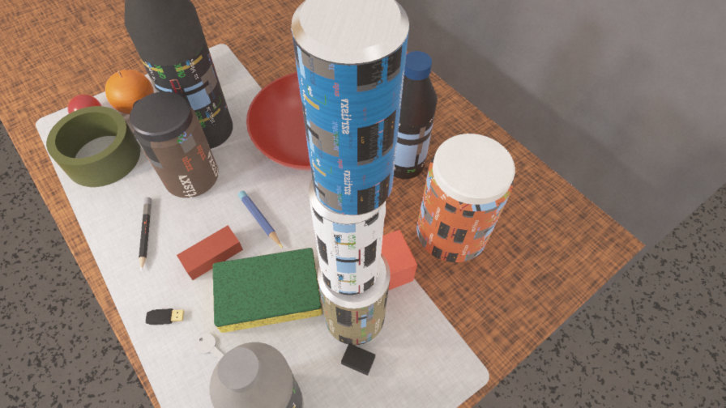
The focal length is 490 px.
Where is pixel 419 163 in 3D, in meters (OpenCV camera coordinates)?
(0.072, -0.052, 0.624)

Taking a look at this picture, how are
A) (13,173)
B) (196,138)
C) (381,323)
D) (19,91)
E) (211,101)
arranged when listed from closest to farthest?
(381,323) < (196,138) < (211,101) < (19,91) < (13,173)

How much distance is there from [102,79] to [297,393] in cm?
57.2

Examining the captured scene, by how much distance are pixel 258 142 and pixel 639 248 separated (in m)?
0.492

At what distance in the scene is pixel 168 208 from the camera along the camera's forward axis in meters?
0.619

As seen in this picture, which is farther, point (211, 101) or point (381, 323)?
point (211, 101)

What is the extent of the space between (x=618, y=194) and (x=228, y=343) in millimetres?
622

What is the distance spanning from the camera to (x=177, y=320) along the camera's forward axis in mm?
536

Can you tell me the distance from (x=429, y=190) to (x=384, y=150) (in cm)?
24.2

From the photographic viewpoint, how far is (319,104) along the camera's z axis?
23.4cm

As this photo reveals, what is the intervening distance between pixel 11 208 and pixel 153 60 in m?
1.101

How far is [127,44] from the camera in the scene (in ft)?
2.563

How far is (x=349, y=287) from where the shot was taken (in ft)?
1.349

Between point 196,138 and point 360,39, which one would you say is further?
point 196,138

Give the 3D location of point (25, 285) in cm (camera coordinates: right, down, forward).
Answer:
(-84.3, 20.3, 122.2)

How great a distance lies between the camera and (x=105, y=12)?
82.2cm

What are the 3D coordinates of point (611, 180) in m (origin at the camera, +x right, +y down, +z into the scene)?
(0.390, -0.036, 0.769)

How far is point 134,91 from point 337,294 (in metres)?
0.434

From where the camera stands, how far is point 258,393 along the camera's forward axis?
1.228ft

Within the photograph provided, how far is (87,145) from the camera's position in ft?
2.203

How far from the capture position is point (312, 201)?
327 millimetres

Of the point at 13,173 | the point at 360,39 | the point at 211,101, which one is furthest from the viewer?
the point at 13,173

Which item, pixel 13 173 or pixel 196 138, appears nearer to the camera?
pixel 196 138
